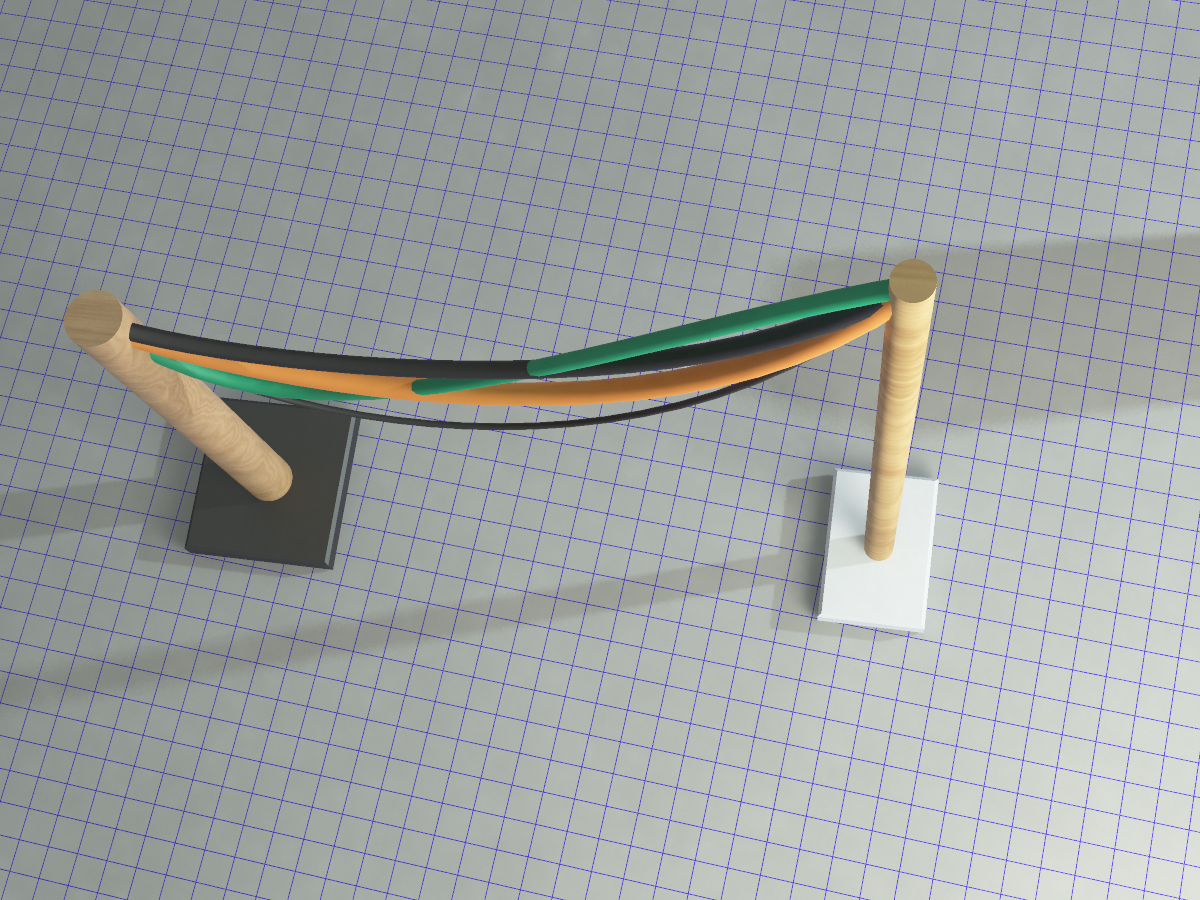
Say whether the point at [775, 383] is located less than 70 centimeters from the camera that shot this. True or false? false
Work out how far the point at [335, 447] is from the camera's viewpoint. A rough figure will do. about 108 centimeters
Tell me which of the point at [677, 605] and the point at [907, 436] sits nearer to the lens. the point at [907, 436]
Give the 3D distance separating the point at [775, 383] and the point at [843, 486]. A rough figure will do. about 8 centimeters
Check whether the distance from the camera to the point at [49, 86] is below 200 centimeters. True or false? true
